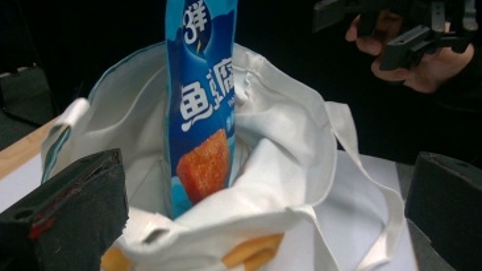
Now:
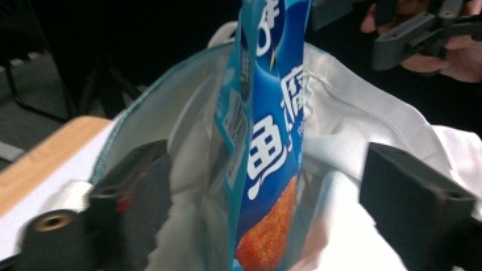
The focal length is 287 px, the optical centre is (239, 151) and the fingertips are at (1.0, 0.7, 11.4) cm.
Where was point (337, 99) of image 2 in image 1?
[268, 88]
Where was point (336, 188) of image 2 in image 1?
[260, 148]
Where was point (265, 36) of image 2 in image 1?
[192, 32]
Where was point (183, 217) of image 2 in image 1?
[151, 176]
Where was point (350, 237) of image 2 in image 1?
[261, 173]
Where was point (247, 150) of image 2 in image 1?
[178, 98]
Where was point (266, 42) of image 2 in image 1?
[193, 36]
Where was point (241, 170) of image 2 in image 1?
[173, 108]
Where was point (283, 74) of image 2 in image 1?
[216, 62]
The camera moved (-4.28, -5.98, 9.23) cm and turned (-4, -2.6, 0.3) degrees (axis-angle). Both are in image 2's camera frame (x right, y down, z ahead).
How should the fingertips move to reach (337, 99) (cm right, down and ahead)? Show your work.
In image 1: (268, 88)
Lens distortion: small
Without the rotation = (268, 88) rotated by (4, 2.6, -0.3) degrees = (281, 66)
Parallax in x = 281 − 337 = -56 px
Pixels from centre = 281 − 239 = 42 px
Depth = (focal length × move right − pixels from centre × move ahead) ÷ parallax = (287 × (-4.28) − 42 × 9.23) ÷ (-56) = (-1228.36 − 387.66) ÷ (-56) = -1616.02 ÷ (-56) = 28.9 cm
Right of the camera = (x − centre x) × depth ÷ focal length = (337 − 239) × 28.9 ÷ 287 = 9.9 cm
Down from the camera = (y − centre y) × depth ÷ focal length = (99 − 151) × 28.9 ÷ 287 = -5.2 cm
From the fingertips = (right, down, depth) − fingertips = (9.9, -5.2, 28.9) − (1.0, 0.7, 11.4) = (8.9, -5.9, 17.5) cm
Is that point where the fingertips would close? no
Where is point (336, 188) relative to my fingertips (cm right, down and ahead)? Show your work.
In image 1: (260, 148)
Lens distortion: small
Without the rotation = (260, 148) rotated by (4, 2.6, -0.3) degrees = (273, 128)
Parallax in x = 273 − 336 = -63 px
Pixels from centre = 273 − 239 = 34 px
Depth = (focal length × move right − pixels from centre × move ahead) ÷ parallax = (287 × (-4.28) − 34 × 9.23) ÷ (-63) = (-1228.36 − 313.82) ÷ (-63) = -1542.18 ÷ (-63) = 24.5 cm
Right of the camera = (x − centre x) × depth ÷ focal length = (336 − 239) × 24.5 ÷ 287 = 8.3 cm
Down from the camera = (y − centre y) × depth ÷ focal length = (188 − 151) × 24.5 ÷ 287 = 3.2 cm
From the fingertips = (right, down, depth) − fingertips = (8.3, 3.2, 24.5) − (1.0, 0.7, 11.4) = (7.3, 2.5, 13.1) cm
Is that point where the fingertips would close? no
